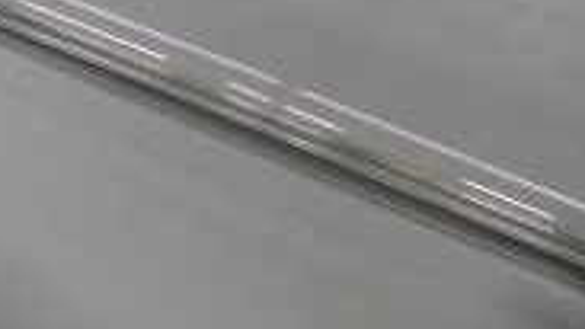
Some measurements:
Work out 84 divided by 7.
12

Ranking the point at 388,4 and the point at 385,225 by distance from the camera, which comes out farther?
I think the point at 388,4.

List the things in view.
a shiny rod or tube, a grey surface

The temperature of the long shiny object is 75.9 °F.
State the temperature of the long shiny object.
75.9 °F

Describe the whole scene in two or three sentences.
A long, straight, shiny rod or tube runs diagonally from the upper left to the lower right across a plain grey surface. Bright broken streaks of light reflect along its length, and a dark band runs along its lower side. The image is somewhat blurry and nothing else stands out.

Say the depth of the point at 161,305. Report lengths in cm. A rough figure will do.
That's 13 cm.

Which one is closer up, the point at 529,11 or the point at 541,260?
Should be the point at 541,260.

